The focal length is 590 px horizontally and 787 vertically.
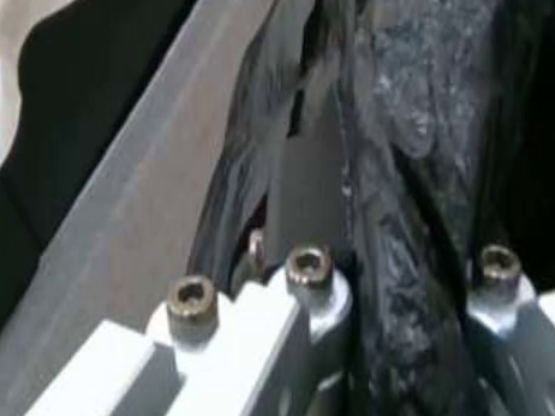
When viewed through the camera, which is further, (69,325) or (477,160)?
(69,325)

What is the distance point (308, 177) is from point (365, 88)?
0.019 meters

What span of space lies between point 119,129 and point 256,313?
19.69 inches

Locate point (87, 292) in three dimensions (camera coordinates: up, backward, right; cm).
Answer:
(-4.9, -47.5, -14.8)

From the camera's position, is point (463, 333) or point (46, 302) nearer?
point (463, 333)

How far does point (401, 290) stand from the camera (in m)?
0.096

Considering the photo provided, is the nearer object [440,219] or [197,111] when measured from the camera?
[440,219]

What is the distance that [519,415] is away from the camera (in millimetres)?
97

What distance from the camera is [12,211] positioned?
1.461ft

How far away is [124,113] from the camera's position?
22.44 inches

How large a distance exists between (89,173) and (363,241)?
46.1 cm

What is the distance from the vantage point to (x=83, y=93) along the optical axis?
513mm

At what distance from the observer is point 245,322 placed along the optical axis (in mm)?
90

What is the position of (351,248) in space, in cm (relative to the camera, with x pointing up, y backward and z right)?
(-0.5, -10.6, 1.4)

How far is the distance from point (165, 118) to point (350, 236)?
1.612 ft

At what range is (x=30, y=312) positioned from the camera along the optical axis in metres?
0.451

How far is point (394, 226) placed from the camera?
100 millimetres
